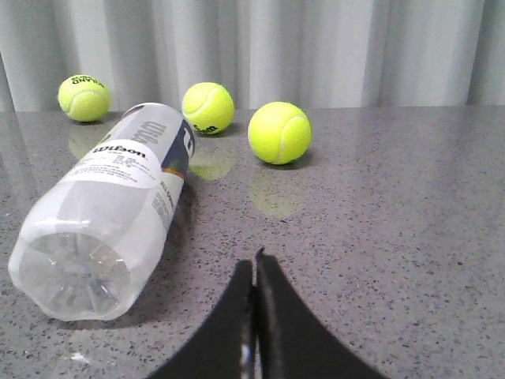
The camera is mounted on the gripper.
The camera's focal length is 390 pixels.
**Question:** What's the range from the camera to the can in millimeters?
**Answer:** 209 millimetres

**Question:** Would the gripper have to move left or right to meet the can?
**Answer:** left

